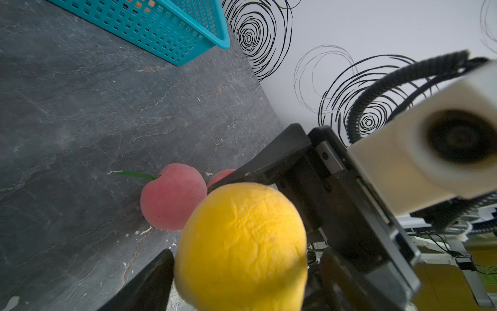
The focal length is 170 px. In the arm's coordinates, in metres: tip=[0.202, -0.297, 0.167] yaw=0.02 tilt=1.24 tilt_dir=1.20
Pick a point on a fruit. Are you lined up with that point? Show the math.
Fruit: at (242, 247)
Spot straight below the gripper: (135, 269)
Gap right in the image ≈ -0.020 m, after correcting for the viewing angle (in raw pixels, the point is right of the landing spot)
Gap up in the image ≈ -0.001 m
Image right, in the arm's axes = (cos(yaw), sin(yaw)) = (cos(0.02), sin(0.02)) = (1.000, 0.020)
Image up, in the arm's axes = (-sin(yaw), cos(yaw)) = (-0.020, 1.000)
Move = gap right · image right + gap up · image up = -0.020 · (1.000, 0.020) + (-0.001) · (-0.020, 1.000) = (-0.020, -0.001) m
Goal = tip + move = (0.202, -0.297) + (-0.020, -0.001) = (0.182, -0.298) m
Distance to move = √((-0.020)² + (-0.001)²) = 0.02002 m
Lined up (within 0.02 m)? 0.02002 ≥ 0.02, so no
